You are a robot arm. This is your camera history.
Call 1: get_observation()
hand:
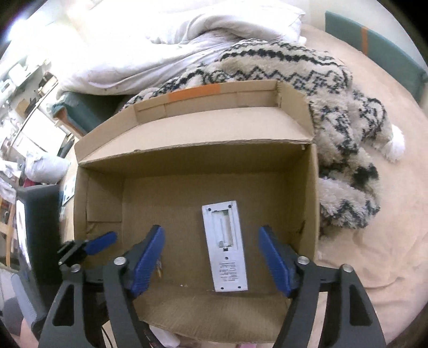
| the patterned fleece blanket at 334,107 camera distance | 0.192m |
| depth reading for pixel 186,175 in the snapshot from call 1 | 0.243m |
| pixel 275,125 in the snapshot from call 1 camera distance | 0.147m |
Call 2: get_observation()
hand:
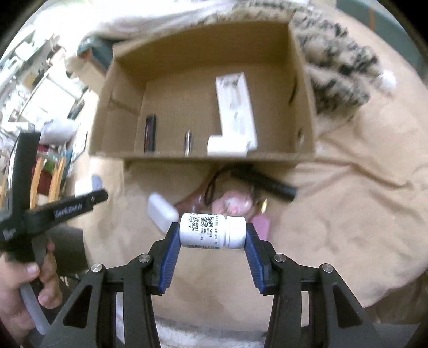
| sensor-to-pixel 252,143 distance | 0.207m |
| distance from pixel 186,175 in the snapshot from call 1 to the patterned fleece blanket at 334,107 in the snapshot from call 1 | 0.268m |
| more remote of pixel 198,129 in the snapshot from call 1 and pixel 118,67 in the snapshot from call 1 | Pixel 118,67 in the snapshot from call 1 |
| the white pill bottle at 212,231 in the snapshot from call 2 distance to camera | 0.104m |
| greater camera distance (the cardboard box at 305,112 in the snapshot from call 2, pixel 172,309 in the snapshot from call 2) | Pixel 172,309 in the snapshot from call 2 |
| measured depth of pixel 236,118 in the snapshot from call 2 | 0.211m |
